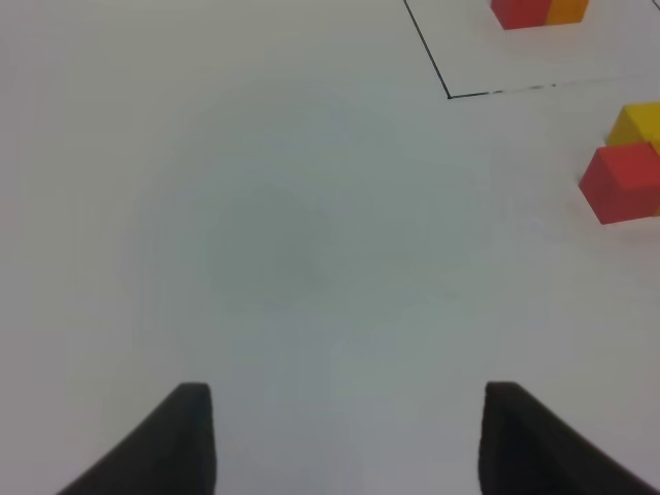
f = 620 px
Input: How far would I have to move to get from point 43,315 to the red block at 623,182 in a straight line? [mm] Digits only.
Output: 396
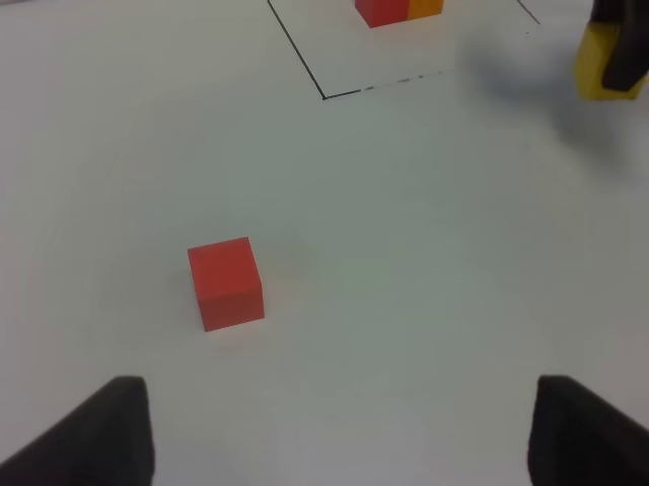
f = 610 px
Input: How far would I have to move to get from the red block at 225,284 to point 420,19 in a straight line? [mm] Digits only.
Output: 379
